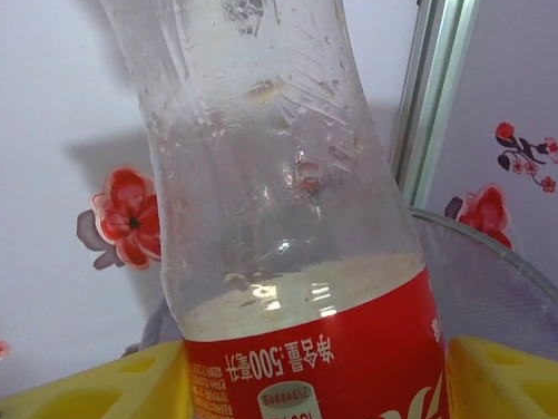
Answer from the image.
**Tell me: the spot at pixel x=125, y=226 or the red label @ x=360, y=358, which is nearer the camera? Answer in JSON.**
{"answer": "red label @ x=360, y=358"}

**Straight-line distance, the spot at pixel x=184, y=399 to the spot at pixel x=286, y=359 in m? No need to be exact. Answer in JSON.**
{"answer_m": 0.03}

**What is the depth value of the spot at pixel x=325, y=392 in m? No need to be exact. Answer in JSON.**
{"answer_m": 0.08}

**Length of the straight line joining the red label @ x=360, y=358 and the spot at pixel x=38, y=385 in m? No need to be exact. Answer in JSON.**
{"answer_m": 0.54}

**whether the spot at pixel x=286, y=359 is farther from the viewer than the spot at pixel x=38, y=385
Answer in JSON.**
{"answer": false}

**distance from camera to the spot at pixel x=184, y=399 in m? No need to be exact. Answer in JSON.**
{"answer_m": 0.09}

**The spot at pixel x=429, y=243 is how far from the camera in m? No need to be exact. Answer in JSON.**
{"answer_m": 0.33}

**What depth would a depth sensor at the camera report for the spot at pixel x=46, y=286 in m? No need to be exact. Answer in JSON.**
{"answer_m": 0.43}

